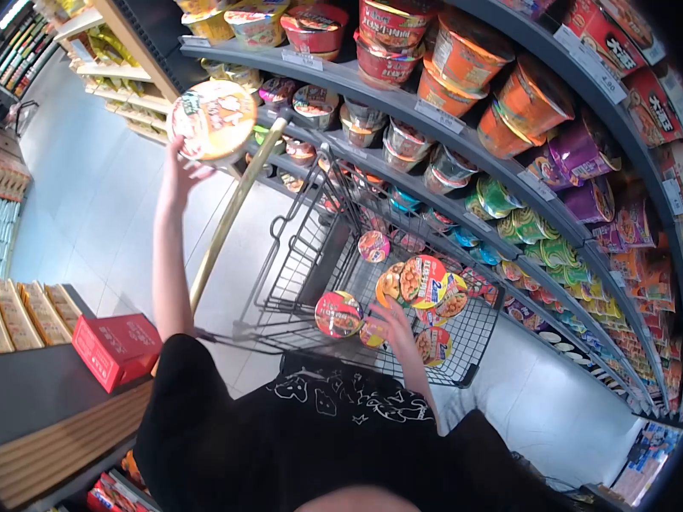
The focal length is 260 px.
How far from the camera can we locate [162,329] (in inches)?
12.37

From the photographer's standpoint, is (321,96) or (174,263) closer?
(174,263)

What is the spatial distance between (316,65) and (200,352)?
22.56 inches

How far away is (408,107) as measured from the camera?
455 mm

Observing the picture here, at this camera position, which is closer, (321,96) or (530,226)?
(530,226)

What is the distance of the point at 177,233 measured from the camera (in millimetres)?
328

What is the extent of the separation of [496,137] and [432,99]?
0.141 meters

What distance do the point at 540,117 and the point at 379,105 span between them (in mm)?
352

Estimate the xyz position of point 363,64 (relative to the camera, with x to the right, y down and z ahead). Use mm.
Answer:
(51, -368, 405)

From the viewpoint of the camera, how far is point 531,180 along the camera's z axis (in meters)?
0.417

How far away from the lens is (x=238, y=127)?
1.039 ft

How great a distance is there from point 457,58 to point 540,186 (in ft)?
1.007

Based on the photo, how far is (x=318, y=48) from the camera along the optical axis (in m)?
0.404

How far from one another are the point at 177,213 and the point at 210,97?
0.593ft

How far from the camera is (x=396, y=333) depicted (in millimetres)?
484

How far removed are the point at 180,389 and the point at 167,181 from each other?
31.1cm

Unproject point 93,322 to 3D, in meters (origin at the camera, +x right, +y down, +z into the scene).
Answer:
(-1.245, 0.337, 0.842)

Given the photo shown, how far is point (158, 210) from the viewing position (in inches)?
11.77

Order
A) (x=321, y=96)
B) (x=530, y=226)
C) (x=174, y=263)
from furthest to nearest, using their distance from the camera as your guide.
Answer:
(x=321, y=96)
(x=530, y=226)
(x=174, y=263)

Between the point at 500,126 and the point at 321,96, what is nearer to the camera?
the point at 500,126

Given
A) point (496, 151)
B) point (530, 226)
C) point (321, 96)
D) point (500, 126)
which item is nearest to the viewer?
point (500, 126)

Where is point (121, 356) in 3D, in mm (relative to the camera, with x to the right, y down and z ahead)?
(-1009, 472, 828)

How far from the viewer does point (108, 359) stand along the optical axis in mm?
747
